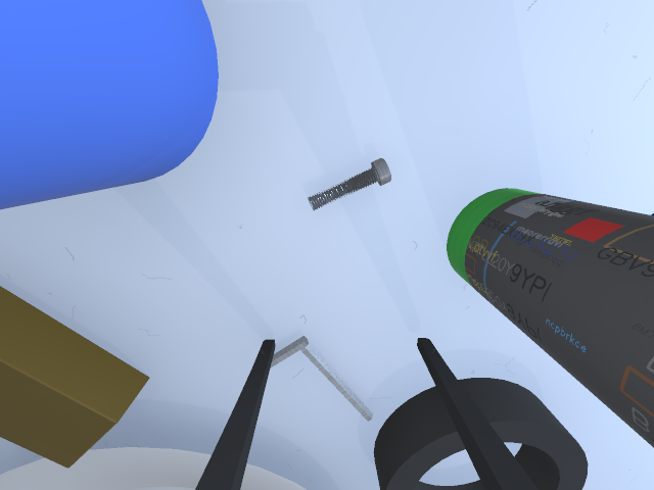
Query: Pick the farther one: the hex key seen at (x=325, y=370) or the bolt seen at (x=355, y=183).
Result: the hex key
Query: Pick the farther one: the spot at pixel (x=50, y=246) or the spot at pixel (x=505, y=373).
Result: the spot at pixel (x=505, y=373)
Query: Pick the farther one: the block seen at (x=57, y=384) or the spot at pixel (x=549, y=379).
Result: the spot at pixel (x=549, y=379)
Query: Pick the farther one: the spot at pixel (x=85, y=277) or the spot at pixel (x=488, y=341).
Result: the spot at pixel (x=488, y=341)
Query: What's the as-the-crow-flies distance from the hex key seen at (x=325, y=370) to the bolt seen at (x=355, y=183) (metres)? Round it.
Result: I'd say 0.09 meters.
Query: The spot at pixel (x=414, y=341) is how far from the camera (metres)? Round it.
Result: The camera is 0.13 meters from the spot at pixel (x=414, y=341).
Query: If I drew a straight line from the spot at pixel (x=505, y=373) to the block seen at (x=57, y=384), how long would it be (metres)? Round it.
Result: It comes to 0.20 meters.
